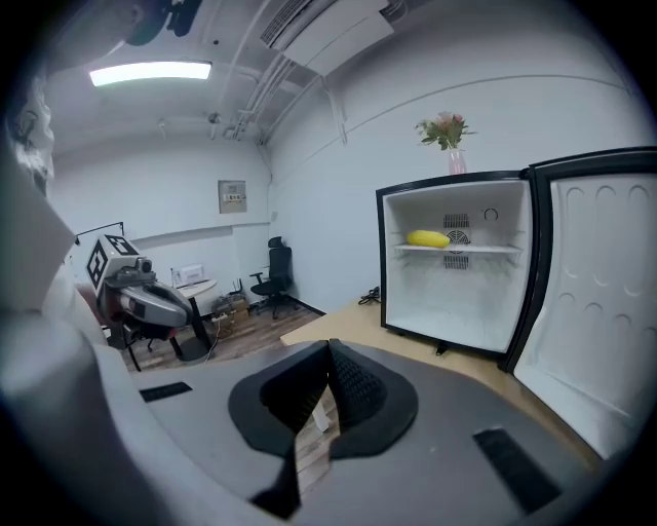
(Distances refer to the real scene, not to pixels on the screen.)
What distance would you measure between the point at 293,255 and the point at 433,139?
2263 millimetres

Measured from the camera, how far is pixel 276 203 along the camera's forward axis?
2545 millimetres

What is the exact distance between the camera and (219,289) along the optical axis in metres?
2.196

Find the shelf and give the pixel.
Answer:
(482, 249)

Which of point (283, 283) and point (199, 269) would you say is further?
point (283, 283)

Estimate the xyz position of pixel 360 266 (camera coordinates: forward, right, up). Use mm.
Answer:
(1498, 304, -42)

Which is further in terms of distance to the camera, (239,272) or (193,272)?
(239,272)

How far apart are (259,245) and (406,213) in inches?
102.94

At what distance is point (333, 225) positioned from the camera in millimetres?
1666

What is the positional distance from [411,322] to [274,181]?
2894 millimetres

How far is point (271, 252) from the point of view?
2578mm

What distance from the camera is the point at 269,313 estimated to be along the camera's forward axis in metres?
2.324

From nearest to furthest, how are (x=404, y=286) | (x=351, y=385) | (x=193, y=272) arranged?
(x=351, y=385) < (x=404, y=286) < (x=193, y=272)

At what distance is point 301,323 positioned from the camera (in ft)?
6.614

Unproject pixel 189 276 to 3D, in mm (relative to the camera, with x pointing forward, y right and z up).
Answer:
(1446, -1642, -170)

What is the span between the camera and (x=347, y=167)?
137.3cm

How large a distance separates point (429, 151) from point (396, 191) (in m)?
0.878

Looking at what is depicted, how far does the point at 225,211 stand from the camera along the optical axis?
2178 mm
